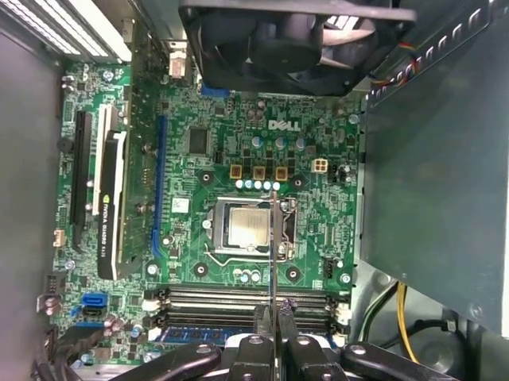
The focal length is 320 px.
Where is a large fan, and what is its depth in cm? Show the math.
Location: (253, 45)
Edge pixels: (192, 48), (393, 48)
Size in pixels = 393 - 192 = 201 px
Physical size ~ 9.5 cm
Distance = focal length * physical size / size in pixels = 320 * 9.5 / 201 = 15.1 cm
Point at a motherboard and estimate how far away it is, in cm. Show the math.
Location: (179, 172)
Edge pixels: (58, 195), (355, 212)
Size in pixels = sqrt((355 - 58)**2 + (212 - 195)**2) = 297 px
Physical size ~ 24.4 cm
Distance = focal length * physical size / size in pixels = 320 * 24.4 / 297 = 26.3 cm
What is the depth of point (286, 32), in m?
0.144
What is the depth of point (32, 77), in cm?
22.6
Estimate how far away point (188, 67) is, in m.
0.239
